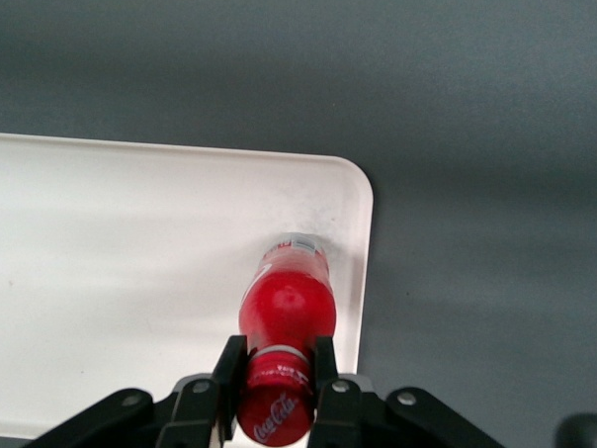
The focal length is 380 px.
What's the range from the camera to the surface at 77,211 (mm)?
Answer:
About 323 millimeters
What's the depth to the surface at 493,60 (mm)?
Answer:
About 300 millimeters
How much distance separates the camera from the surface at 495,162 (mm)?
Answer:
About 308 millimeters
